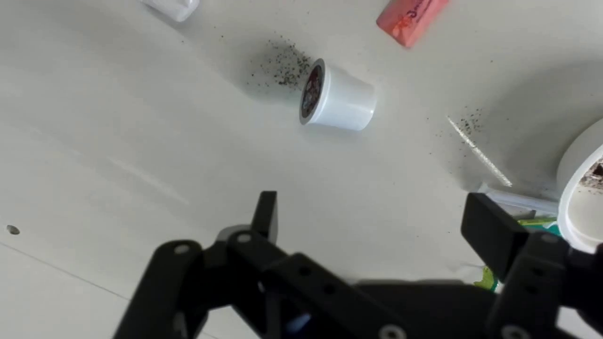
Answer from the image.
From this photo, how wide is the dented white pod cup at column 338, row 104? 40 mm
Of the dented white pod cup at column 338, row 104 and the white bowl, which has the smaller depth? The dented white pod cup
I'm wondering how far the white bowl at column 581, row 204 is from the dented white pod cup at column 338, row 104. 272 mm
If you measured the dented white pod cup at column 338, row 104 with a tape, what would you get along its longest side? 58 mm
